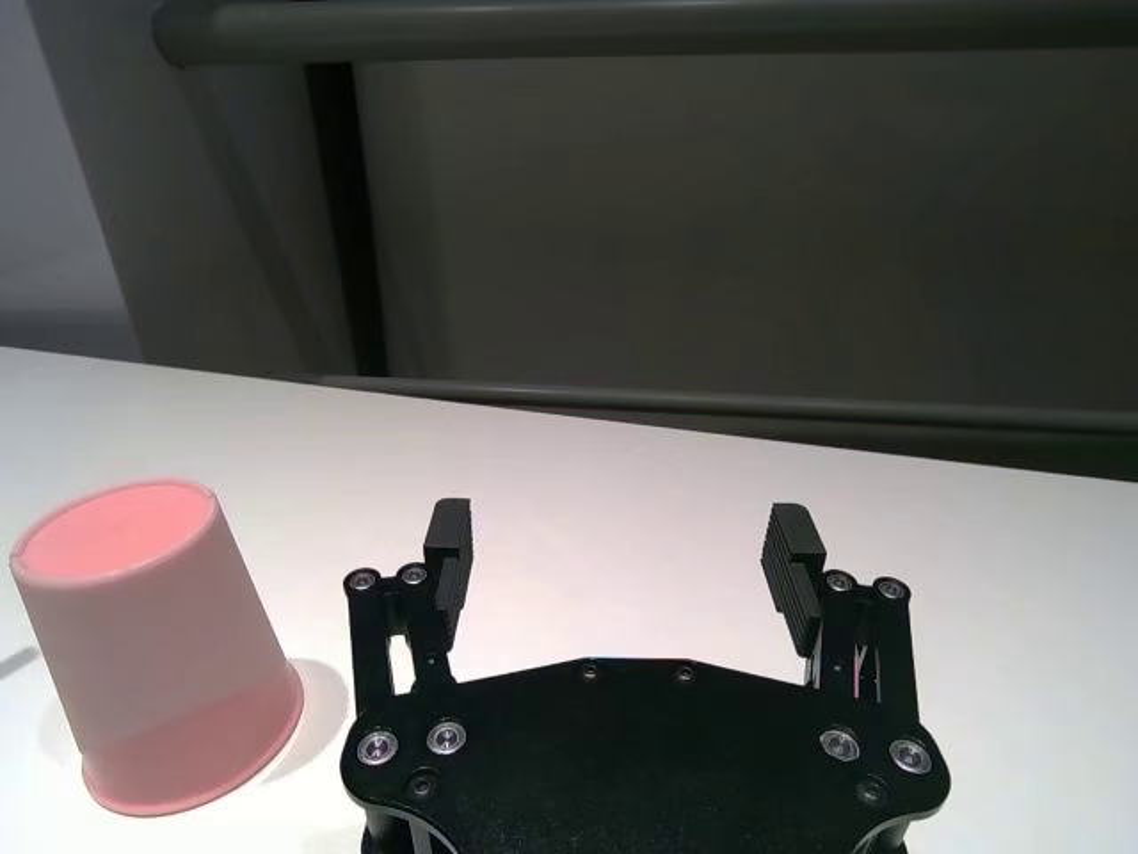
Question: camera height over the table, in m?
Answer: roughly 0.201 meters

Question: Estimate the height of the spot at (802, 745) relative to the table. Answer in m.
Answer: roughly 0.109 meters

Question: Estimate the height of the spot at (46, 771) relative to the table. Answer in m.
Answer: roughly 0.000 meters

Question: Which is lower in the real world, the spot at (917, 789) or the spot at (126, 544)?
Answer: the spot at (126, 544)

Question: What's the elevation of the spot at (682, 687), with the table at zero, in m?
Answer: roughly 0.110 meters

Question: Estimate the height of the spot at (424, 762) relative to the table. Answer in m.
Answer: roughly 0.110 meters

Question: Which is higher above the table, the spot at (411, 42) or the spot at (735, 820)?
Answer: the spot at (411, 42)

